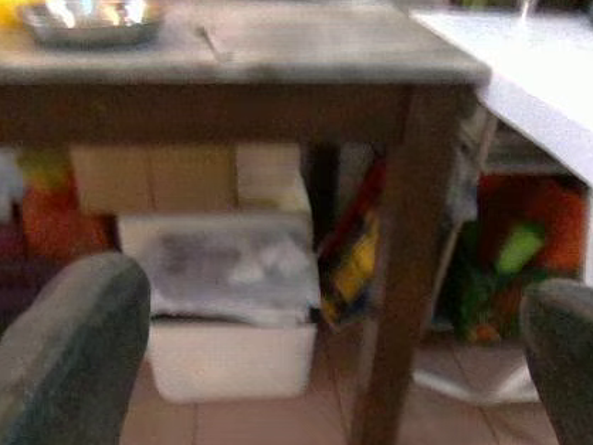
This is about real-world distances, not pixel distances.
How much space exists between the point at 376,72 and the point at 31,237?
2.812 feet

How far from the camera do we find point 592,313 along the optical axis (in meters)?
0.083

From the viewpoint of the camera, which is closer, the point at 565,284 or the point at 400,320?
the point at 565,284

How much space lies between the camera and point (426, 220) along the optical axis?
70.4 centimetres

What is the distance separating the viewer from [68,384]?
6.6 centimetres

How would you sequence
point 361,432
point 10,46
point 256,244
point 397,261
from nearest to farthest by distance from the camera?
point 10,46 < point 397,261 < point 361,432 < point 256,244

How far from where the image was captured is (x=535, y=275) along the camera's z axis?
1.116 metres

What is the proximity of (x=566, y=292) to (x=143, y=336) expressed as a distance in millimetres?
71

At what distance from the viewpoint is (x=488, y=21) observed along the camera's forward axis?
0.828m

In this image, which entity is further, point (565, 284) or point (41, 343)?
point (565, 284)

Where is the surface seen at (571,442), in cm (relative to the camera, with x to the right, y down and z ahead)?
(4.2, 3.3, 8.5)

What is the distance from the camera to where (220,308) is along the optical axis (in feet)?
3.147

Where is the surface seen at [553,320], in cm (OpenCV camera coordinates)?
(4.1, 1.6, 9.1)

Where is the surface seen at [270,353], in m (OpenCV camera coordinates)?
(-0.048, 0.240, 1.042)

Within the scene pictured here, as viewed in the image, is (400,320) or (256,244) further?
(256,244)

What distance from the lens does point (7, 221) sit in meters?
1.161

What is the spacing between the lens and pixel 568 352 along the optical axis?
3.39 inches

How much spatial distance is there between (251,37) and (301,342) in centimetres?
57.1

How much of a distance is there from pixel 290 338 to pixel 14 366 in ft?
3.202

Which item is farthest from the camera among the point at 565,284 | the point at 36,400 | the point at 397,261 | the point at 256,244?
the point at 256,244

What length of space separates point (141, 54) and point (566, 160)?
402mm

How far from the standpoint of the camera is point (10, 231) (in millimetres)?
1160

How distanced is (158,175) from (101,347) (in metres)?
1.056
